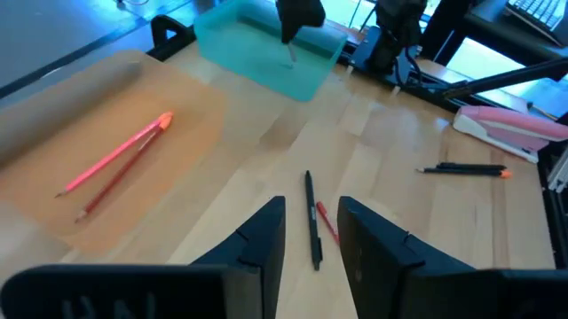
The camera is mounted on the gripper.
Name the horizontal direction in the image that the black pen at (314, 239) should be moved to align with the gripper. left
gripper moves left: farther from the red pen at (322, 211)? yep
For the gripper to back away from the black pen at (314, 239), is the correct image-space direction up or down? up
